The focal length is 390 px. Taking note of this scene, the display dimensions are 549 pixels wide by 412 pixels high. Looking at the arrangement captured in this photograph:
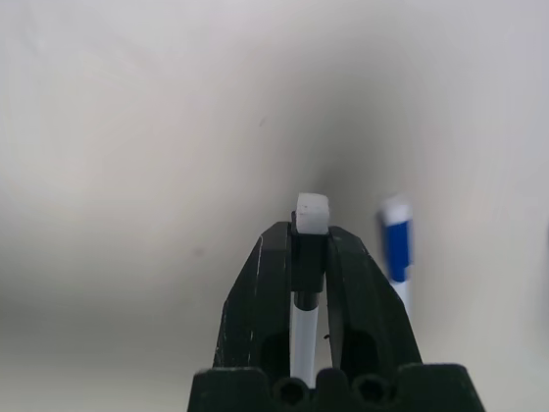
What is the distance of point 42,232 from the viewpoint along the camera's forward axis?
17.0 centimetres

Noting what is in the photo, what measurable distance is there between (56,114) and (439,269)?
0.609ft

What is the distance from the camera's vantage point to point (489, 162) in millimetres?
168

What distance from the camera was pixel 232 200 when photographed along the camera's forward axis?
0.554ft

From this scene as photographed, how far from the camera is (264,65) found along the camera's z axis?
0.145 meters

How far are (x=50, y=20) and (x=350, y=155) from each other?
0.124 m

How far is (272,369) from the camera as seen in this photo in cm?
7.8

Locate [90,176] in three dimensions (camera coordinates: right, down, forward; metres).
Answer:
(-0.077, -0.013, 0.160)

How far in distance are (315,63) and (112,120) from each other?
0.269 feet

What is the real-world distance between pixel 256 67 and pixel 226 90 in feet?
0.047

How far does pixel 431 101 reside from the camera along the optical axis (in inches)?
6.10

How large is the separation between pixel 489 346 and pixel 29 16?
0.878 ft

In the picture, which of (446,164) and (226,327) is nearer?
(226,327)

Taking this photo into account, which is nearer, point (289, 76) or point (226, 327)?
point (226, 327)

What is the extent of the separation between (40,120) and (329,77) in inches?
4.50

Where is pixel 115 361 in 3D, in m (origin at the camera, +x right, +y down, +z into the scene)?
(-0.087, 0.085, 0.207)

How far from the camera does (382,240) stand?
0.183 meters

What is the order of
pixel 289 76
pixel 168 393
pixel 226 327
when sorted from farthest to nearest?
pixel 168 393 → pixel 289 76 → pixel 226 327

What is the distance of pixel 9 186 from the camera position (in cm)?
16.0

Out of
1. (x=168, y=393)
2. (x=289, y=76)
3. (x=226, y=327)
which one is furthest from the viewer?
(x=168, y=393)

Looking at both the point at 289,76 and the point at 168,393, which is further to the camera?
the point at 168,393

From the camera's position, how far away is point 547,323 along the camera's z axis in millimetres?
212

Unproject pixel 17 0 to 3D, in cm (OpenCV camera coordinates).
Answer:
(-8.9, -7.1, 13.0)
